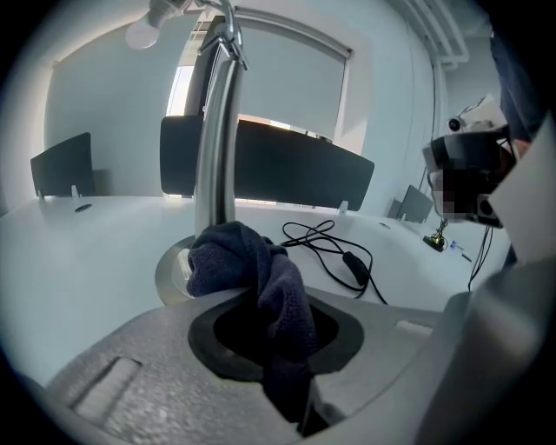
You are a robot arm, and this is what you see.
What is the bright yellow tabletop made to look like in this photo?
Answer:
The tabletop is white, not yellow.
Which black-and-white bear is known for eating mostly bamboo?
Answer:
The giant panda is known for eating mostly bamboo.
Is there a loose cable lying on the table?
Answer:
Yes, a loose cable is lying on the table.
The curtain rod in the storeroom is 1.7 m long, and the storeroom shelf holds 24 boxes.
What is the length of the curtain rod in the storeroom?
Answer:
The curtain rod in the storeroom is 1.7 m long.
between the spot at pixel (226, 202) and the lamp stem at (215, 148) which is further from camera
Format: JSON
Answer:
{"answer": "spot at pixel (226, 202)"}
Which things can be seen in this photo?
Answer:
Lamp, dark cloth, black cable, white table, dark panels, window
